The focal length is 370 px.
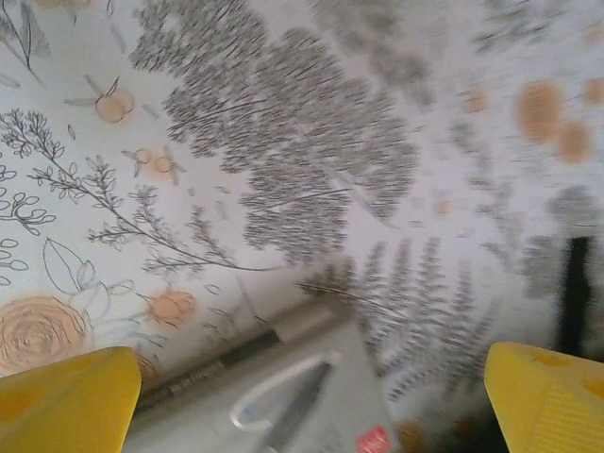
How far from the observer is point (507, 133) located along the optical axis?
0.230 m

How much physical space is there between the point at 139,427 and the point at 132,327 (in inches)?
1.69

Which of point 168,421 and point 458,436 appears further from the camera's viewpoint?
point 458,436

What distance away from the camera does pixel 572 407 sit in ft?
0.212

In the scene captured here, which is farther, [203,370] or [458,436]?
[458,436]

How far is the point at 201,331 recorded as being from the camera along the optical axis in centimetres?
18.1

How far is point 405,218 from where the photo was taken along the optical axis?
0.213m

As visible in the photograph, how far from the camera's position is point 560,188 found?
0.834ft

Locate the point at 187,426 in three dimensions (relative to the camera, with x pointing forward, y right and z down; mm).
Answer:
(150, -49, 82)

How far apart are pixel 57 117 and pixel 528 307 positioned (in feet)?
0.989

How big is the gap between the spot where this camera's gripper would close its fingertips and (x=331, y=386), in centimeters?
8.8

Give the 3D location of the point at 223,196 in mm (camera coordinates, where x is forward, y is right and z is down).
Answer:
(175, -39, -14)

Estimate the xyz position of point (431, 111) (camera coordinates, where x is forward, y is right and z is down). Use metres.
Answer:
(0.209, 0.072, -0.066)

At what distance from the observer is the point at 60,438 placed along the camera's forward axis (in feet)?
0.219

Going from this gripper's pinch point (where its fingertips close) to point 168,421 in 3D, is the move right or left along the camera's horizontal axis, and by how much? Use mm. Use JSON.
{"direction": "left", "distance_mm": 58}

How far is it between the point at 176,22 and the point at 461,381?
26.8 centimetres

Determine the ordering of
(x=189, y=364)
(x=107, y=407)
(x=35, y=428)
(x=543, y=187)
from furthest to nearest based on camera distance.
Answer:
(x=543, y=187) > (x=189, y=364) > (x=107, y=407) > (x=35, y=428)

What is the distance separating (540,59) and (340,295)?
0.196 metres

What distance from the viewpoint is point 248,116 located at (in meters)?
0.174

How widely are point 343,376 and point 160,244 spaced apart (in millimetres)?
105

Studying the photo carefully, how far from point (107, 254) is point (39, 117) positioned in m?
0.061

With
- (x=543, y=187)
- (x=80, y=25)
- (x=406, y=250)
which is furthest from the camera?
(x=543, y=187)

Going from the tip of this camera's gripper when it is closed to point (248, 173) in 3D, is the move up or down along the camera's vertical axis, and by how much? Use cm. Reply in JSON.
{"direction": "up", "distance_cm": 6.0}

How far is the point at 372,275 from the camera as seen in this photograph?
21.1 cm

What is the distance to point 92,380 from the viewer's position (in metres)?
0.076

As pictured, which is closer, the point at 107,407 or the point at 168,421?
the point at 107,407

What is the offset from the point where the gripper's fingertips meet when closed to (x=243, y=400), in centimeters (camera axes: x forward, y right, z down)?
(6.3, -2.8, 4.0)
